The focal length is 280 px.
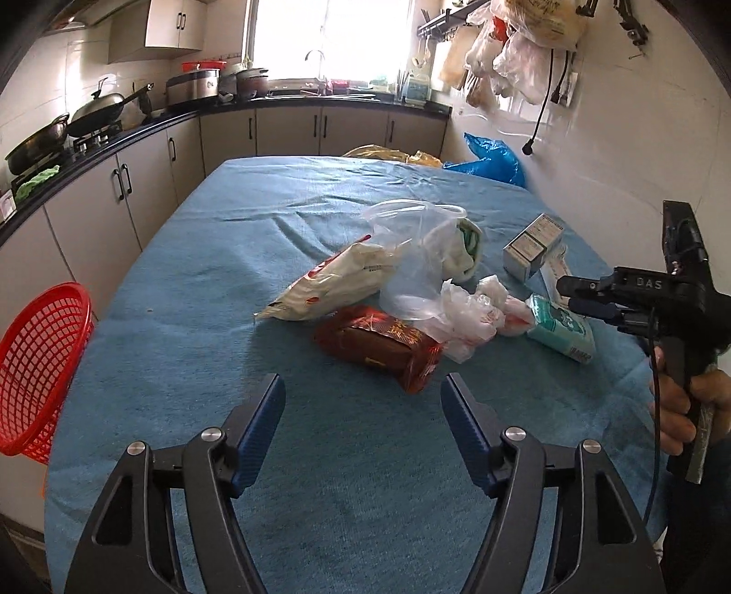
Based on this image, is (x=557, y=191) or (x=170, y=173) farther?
(x=170, y=173)

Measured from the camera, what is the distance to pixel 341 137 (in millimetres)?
1357

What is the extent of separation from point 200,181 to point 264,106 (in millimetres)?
582

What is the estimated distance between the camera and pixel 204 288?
0.208 metres

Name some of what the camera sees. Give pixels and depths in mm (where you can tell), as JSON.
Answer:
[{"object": "cream packet", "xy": [338, 279], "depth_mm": 171}, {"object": "red-brown packet", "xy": [384, 343], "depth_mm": 156}, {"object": "red basket", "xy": [41, 366]}, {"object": "blue-clothed table", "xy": [219, 283], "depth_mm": 215}, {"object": "clear bag", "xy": [421, 256]}]

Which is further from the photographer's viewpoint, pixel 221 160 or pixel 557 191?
pixel 221 160

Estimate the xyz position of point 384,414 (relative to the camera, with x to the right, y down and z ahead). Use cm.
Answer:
(1.2, 6.4, 15.5)

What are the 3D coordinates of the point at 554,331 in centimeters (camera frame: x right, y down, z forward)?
(16.0, 2.3, 19.6)

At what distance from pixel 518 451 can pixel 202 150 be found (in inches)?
72.74

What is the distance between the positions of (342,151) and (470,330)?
153.3cm

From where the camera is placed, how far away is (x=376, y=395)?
0.536 ft

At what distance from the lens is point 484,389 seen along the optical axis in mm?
173

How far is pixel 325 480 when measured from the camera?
0.399 ft

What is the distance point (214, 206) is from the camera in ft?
1.035

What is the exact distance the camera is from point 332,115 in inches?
50.07

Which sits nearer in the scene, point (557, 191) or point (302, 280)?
point (302, 280)

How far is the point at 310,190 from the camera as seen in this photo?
0.372 metres

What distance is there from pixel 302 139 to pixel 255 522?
5.373ft
